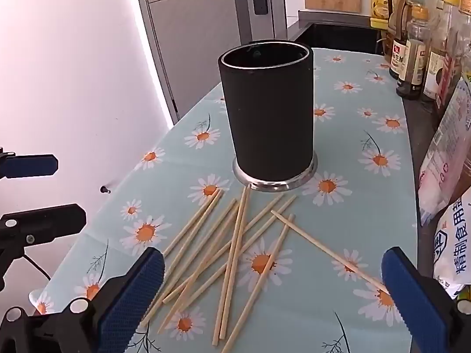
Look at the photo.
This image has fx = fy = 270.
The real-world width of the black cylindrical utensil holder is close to 4 inches.
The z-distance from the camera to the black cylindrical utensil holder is 10 inches.
